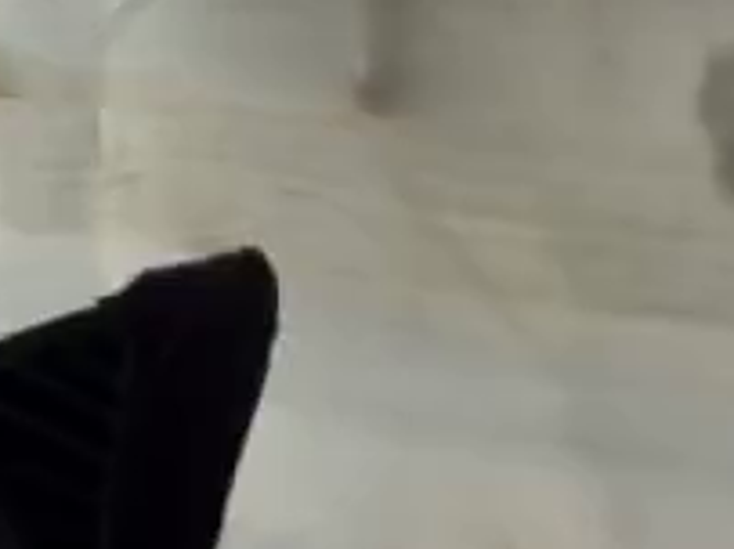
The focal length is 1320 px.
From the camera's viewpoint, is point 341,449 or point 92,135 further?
point 92,135

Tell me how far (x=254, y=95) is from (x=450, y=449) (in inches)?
4.46

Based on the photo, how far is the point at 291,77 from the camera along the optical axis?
367 millimetres

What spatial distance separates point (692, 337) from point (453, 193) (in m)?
0.074

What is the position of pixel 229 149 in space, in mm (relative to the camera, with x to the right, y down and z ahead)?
(-39, -37, 394)

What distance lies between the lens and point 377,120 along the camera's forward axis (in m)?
0.349

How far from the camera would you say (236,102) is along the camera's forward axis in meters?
0.386

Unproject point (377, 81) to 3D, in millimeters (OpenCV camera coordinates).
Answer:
(3, -50, 344)

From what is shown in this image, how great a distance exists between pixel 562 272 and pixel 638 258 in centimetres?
2.3

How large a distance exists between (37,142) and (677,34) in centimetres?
25.4

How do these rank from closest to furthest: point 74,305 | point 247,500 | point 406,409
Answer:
point 406,409 → point 247,500 → point 74,305

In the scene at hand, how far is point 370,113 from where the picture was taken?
350 mm

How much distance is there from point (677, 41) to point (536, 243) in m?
0.067

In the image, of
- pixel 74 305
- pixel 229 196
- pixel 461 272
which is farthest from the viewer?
pixel 74 305

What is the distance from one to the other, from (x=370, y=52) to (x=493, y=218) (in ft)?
0.180

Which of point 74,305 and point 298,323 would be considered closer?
point 298,323

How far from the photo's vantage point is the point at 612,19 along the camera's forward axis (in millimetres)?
289

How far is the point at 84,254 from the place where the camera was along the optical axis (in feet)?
1.518

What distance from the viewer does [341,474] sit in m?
0.403

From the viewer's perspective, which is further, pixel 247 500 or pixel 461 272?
pixel 247 500

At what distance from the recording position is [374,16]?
339 mm

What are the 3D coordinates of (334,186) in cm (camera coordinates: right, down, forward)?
(-0.8, -2.4, 36.7)

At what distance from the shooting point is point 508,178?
12.75 inches
